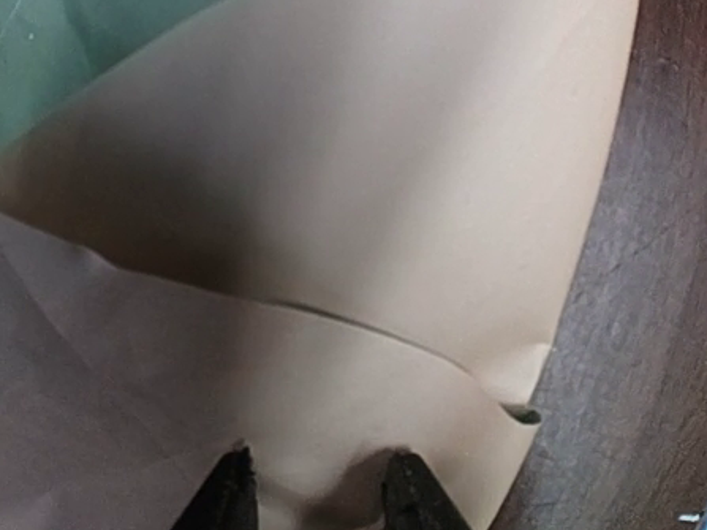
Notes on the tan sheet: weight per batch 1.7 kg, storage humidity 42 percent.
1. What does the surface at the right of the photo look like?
It is a dark brown, worn-looking surface that resembles wood.
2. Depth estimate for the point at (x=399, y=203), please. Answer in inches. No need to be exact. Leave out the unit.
4
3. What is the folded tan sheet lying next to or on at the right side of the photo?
It is lying on a dark brown surface that shows along its right edge.
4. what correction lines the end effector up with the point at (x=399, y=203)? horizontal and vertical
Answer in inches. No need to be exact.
1 to the right; 2 up
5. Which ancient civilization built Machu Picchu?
Machu Picchu was built by the Inca civilization in the 15th century.
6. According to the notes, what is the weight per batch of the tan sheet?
1.7 kg
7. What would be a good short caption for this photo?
A folded tan sheet of material seen up close from above a gripper's dark fingertips.
